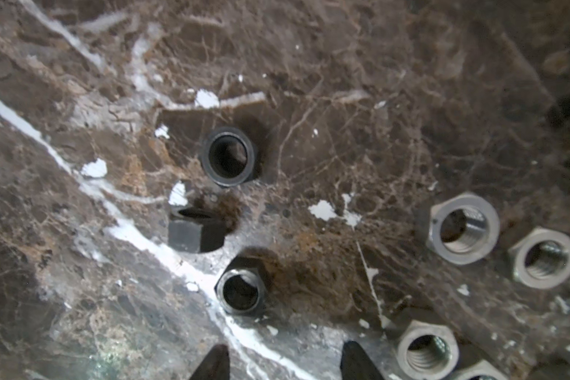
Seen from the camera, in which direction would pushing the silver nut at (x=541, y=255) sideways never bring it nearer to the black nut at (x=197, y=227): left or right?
right
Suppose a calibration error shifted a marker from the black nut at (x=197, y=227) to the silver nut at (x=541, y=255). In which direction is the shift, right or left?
right
